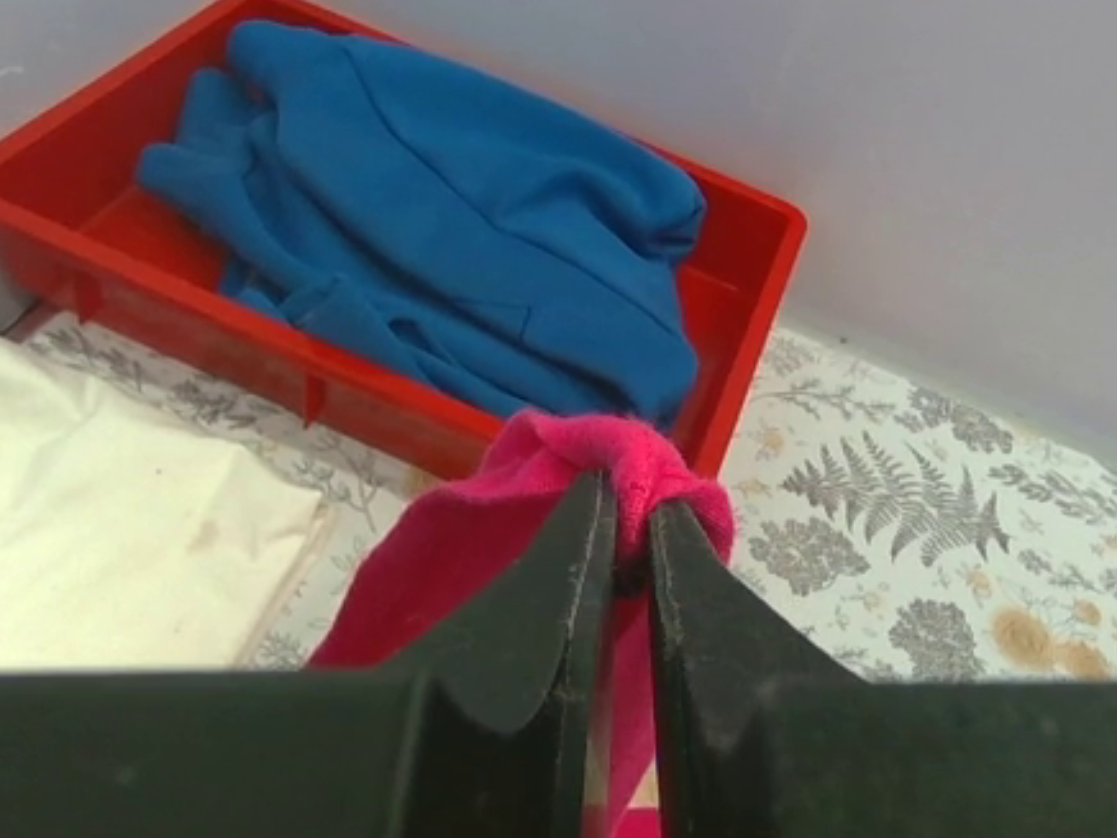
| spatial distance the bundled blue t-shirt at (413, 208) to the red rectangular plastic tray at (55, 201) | 0.207 m |
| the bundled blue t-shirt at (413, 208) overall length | 0.348 m |
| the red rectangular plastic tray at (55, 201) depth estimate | 0.577 m |
